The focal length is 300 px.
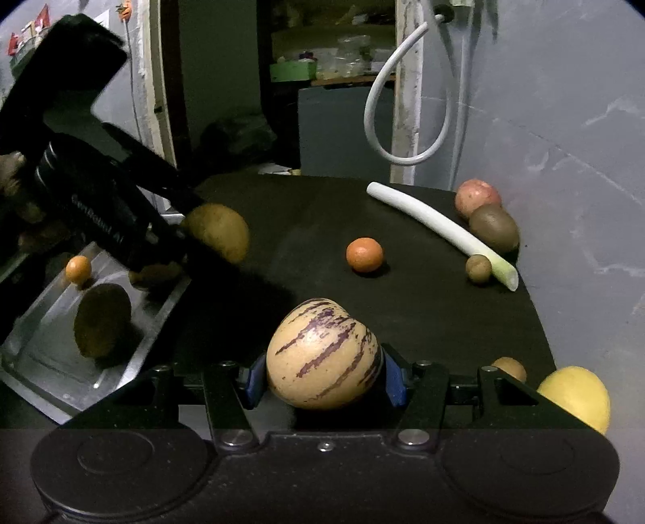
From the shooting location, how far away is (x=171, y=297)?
236mm

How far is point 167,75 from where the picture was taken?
2.307 ft

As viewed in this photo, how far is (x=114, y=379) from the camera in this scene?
7.15 inches

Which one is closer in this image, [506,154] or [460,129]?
[506,154]

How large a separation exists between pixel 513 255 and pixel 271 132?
1.567 metres

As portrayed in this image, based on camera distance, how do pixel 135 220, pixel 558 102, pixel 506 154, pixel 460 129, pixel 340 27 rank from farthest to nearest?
pixel 340 27 > pixel 460 129 > pixel 506 154 > pixel 558 102 > pixel 135 220

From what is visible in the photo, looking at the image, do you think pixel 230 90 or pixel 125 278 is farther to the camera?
pixel 230 90

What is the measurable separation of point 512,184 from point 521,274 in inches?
4.78

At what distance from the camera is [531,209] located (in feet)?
0.872

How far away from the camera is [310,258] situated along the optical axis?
0.305 metres

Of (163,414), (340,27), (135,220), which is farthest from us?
(340,27)

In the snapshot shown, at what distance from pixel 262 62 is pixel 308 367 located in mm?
2104

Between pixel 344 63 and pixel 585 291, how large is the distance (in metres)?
1.961

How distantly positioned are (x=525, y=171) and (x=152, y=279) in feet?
1.328

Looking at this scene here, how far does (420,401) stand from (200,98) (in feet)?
6.554

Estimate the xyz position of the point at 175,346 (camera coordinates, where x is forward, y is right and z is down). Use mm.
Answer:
(212, -119, 55)

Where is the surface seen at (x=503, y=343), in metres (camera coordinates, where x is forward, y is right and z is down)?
(0.211, 0.142, 0.054)

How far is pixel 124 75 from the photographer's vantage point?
63.0cm

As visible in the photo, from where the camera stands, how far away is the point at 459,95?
20.45 inches

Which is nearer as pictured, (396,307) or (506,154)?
(396,307)

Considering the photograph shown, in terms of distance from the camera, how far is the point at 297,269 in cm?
28.9

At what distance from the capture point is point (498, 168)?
0.366 meters

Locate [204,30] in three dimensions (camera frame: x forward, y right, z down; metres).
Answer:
(1.280, -0.751, -1.518)
